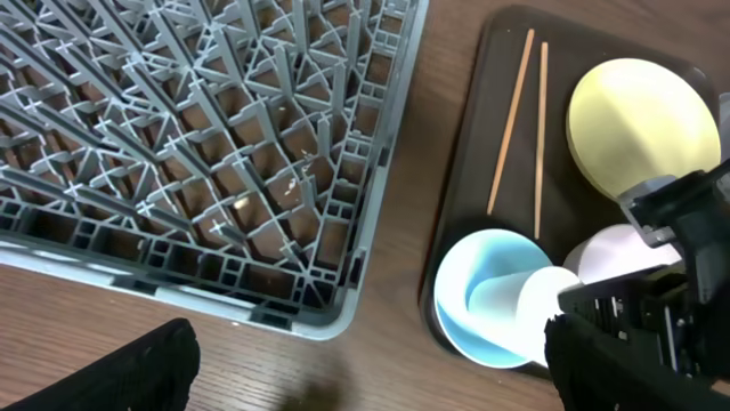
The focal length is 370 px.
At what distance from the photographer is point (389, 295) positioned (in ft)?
1.194

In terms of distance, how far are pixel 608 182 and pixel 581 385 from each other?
0.398 metres

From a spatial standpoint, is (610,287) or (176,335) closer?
(176,335)

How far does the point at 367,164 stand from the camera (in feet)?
1.230

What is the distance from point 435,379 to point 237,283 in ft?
0.676

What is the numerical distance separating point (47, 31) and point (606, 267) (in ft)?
1.935

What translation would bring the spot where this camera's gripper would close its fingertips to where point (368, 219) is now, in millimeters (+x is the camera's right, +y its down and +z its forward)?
(2, -24, 180)

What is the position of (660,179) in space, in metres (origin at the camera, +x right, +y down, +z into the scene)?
(0.181, -0.016, 0.227)

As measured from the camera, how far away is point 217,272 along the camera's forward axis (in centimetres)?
33.8

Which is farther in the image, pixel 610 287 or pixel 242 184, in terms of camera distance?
pixel 242 184

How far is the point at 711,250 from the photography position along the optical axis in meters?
0.205

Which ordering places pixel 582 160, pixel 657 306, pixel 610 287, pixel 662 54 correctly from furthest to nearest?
pixel 662 54
pixel 582 160
pixel 610 287
pixel 657 306

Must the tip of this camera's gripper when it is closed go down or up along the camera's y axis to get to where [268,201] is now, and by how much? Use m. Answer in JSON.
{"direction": "up", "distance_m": 0.039}

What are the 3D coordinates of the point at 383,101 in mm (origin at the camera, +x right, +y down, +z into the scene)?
(17, -111, 389)

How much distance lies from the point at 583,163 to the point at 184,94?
42.4 cm

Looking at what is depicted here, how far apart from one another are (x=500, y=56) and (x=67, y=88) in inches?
17.83

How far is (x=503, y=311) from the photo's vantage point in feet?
0.963

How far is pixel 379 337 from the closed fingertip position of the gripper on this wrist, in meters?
0.276

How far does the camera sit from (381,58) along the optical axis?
0.411m

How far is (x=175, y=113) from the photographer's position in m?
0.359

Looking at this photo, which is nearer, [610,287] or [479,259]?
[610,287]

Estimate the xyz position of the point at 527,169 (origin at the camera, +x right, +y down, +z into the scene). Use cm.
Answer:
(17.5, -4.0, 40.5)

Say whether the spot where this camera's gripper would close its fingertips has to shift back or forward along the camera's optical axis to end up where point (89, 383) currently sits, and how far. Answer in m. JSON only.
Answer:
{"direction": "back", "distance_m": 0.036}

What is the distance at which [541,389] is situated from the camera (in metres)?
0.360

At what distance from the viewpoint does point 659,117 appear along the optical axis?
433mm

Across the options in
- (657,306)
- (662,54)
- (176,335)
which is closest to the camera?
(176,335)

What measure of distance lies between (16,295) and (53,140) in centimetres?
14.3
